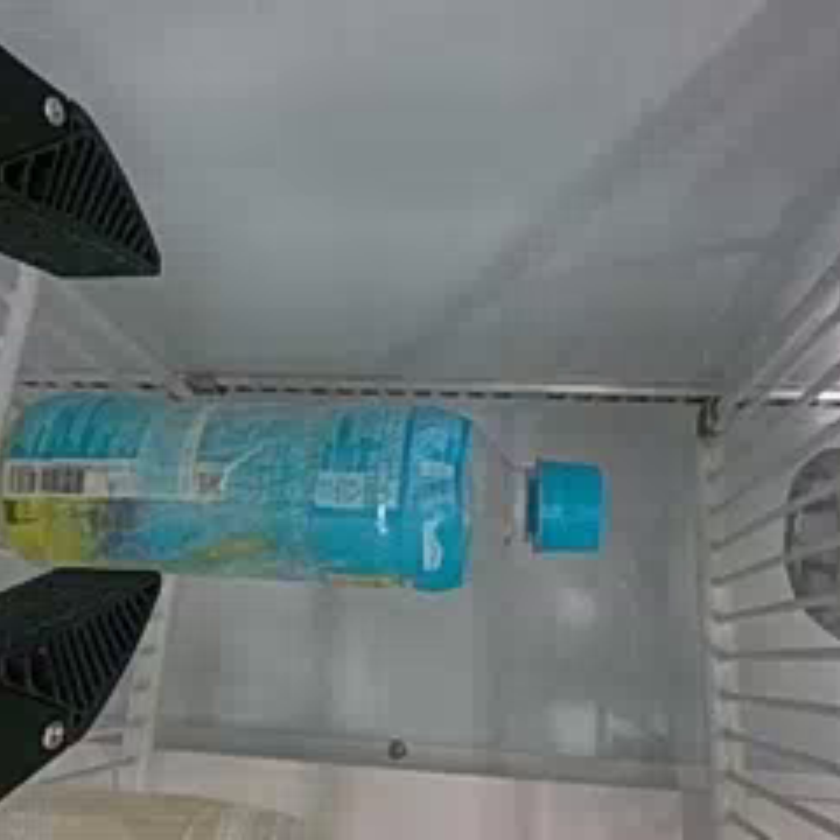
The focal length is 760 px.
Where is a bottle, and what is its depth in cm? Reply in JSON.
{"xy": [187, 488], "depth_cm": 24.5}
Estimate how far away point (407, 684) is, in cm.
40.2
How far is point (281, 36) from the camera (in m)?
0.177
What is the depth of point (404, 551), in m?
0.236
